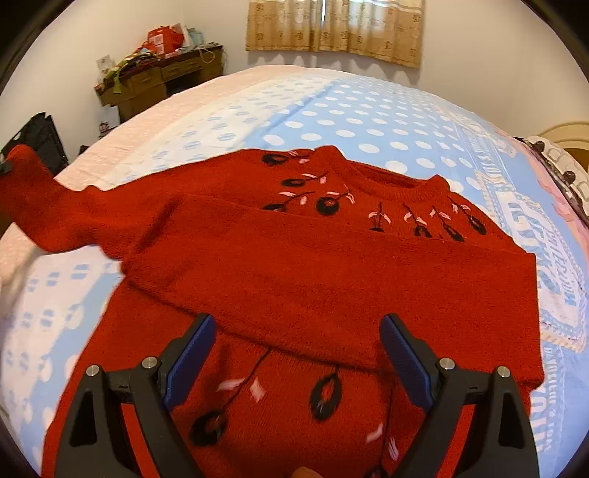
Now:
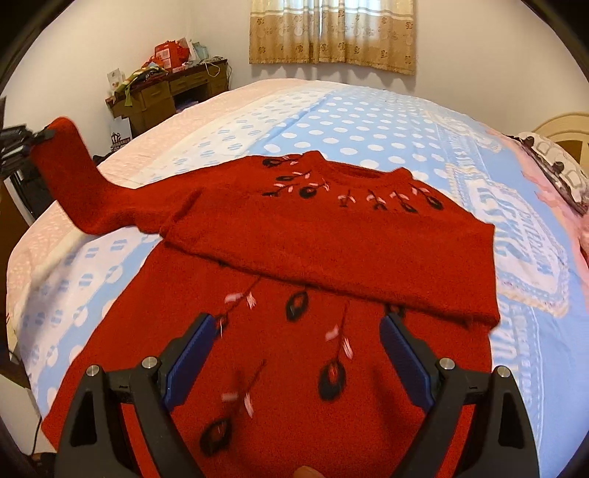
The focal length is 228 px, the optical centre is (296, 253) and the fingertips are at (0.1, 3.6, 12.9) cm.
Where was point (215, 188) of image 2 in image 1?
[200, 195]
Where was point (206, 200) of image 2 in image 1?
[186, 215]
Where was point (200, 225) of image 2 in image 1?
[178, 255]
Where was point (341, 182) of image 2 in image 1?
[369, 192]
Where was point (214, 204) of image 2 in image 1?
[196, 221]
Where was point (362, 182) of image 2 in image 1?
[394, 193]
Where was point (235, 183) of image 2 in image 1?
[226, 187]
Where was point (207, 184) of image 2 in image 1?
[190, 187]
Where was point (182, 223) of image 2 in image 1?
[153, 250]
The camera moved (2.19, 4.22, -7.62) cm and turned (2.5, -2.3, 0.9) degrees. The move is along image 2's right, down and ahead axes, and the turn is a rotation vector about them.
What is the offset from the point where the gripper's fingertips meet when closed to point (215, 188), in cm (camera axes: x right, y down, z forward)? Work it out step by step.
In image 1: (200, 195)
Lens distortion: too large to triangulate
Depth ≈ 27.3 cm
Right of the camera ≈ -10.4 cm
Down from the camera ≈ -8.5 cm
Offset = (right, down, depth) - fingertips = (-10.4, -8.5, 27.3) - (0.1, 3.6, 12.9) = (-10.5, -12.1, 14.4) cm
Is that point where the fingertips would close? no
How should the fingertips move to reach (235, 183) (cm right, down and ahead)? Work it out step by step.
In image 1: (226, 187)
Lens distortion: too large to triangulate
Depth ≈ 29.2 cm
Right of the camera ≈ -8.3 cm
Down from the camera ≈ -9.6 cm
Offset = (right, down, depth) - fingertips = (-8.3, -9.6, 29.2) - (0.1, 3.6, 12.9) = (-8.4, -13.2, 16.3) cm
Is that point where the fingertips would close? no
